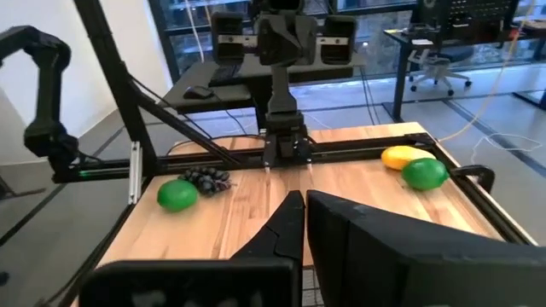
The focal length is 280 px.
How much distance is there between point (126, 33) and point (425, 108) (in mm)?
3269

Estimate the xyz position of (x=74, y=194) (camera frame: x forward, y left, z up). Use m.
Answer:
(2.085, 1.563, -0.315)

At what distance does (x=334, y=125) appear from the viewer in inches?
104.40

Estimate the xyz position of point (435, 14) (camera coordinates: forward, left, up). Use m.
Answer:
(2.231, -1.287, 1.132)

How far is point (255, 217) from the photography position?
21.93 inches

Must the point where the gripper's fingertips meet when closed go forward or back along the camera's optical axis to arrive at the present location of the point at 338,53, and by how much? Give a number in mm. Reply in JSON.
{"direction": "forward", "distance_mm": 277}

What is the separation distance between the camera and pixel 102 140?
9.365ft

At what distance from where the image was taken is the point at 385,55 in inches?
131.22

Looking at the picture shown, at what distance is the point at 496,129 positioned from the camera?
7.772 feet

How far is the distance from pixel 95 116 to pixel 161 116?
2983mm

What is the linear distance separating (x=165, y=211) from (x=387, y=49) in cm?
340.8

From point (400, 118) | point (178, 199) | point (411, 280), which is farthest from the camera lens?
point (400, 118)

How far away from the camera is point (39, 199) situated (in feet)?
6.788

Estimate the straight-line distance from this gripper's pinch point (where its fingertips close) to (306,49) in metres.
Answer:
0.268

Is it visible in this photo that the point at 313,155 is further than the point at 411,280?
Yes

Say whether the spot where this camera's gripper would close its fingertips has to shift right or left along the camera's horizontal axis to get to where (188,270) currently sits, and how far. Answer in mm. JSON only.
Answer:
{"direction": "left", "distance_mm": 22}

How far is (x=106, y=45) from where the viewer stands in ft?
1.823

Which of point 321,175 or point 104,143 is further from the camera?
point 104,143

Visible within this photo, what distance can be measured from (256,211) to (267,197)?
4.8 cm

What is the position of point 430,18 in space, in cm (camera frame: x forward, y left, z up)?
(250.0, -139.5, 123.6)

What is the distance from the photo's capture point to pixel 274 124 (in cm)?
66.7

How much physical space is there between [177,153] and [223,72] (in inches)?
21.64

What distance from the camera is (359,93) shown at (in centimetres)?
325.5

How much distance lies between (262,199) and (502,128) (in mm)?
2680

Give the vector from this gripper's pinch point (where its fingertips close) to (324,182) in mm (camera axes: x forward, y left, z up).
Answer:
(523, -95, -48)

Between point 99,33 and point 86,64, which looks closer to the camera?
point 99,33

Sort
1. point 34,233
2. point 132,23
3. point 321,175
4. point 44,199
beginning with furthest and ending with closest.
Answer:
point 132,23 → point 44,199 → point 34,233 → point 321,175
